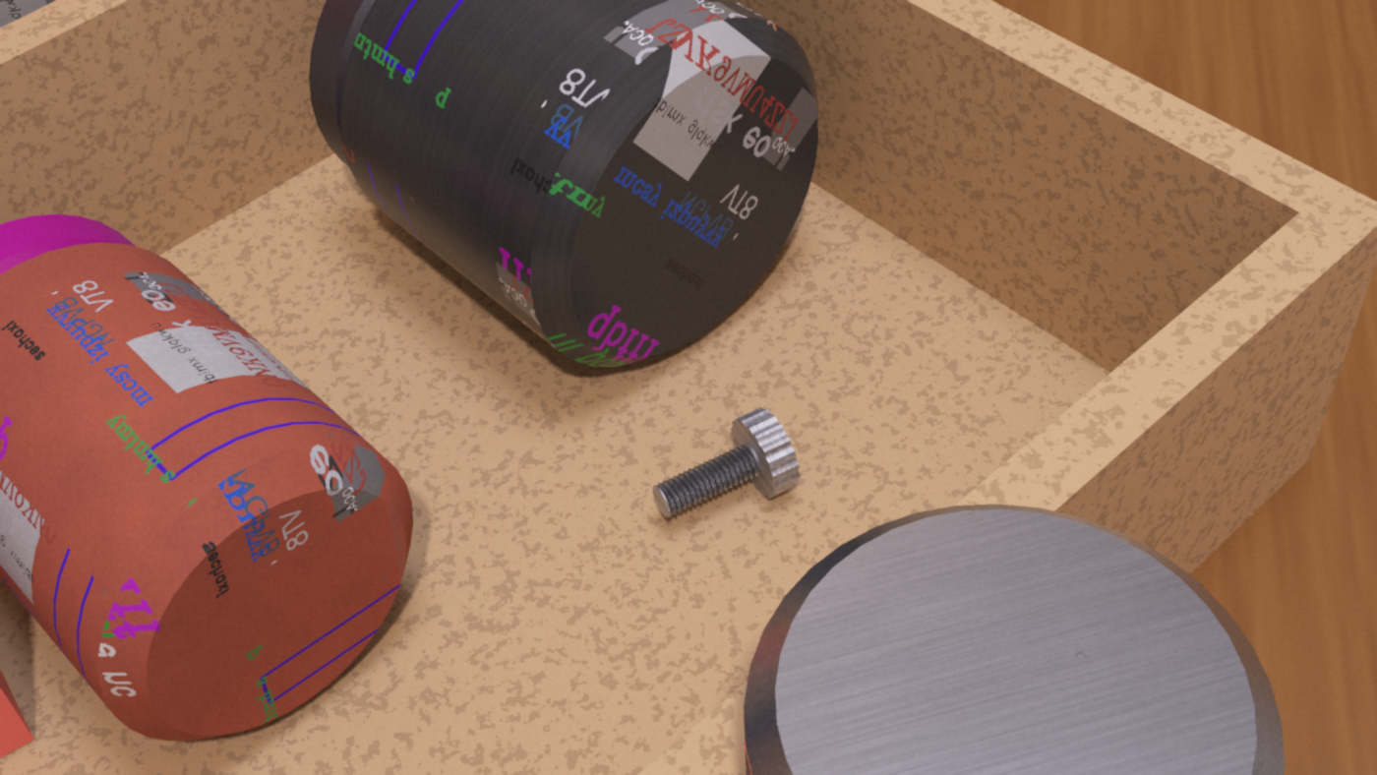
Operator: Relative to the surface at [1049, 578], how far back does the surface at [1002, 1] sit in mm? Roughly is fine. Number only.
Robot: 285
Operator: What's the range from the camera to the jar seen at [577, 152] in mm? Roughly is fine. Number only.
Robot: 350
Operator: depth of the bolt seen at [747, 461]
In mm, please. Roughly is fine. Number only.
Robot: 376
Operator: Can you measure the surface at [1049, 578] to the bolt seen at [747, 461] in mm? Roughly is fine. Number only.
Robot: 158
